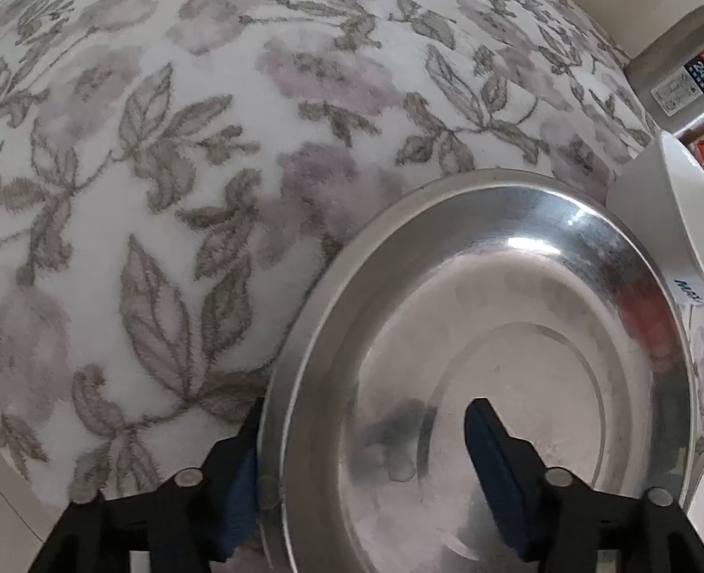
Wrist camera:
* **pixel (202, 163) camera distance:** 141 mm
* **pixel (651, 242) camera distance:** 155 mm
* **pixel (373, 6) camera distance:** 198 mm
